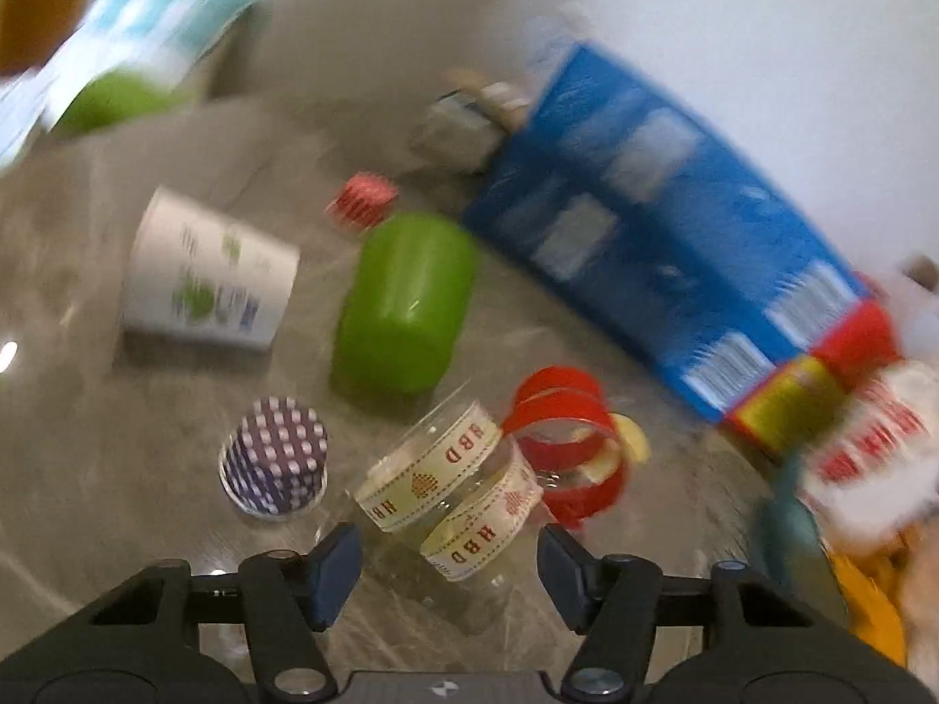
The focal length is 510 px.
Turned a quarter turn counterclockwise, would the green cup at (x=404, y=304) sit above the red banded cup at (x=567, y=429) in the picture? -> no
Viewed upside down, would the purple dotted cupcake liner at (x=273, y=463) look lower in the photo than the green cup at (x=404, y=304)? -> no
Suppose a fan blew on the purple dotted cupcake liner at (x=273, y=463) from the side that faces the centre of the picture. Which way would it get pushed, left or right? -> left
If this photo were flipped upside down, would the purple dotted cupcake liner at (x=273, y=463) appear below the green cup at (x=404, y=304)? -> no
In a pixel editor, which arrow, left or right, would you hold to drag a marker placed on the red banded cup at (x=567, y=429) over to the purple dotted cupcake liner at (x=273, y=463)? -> left
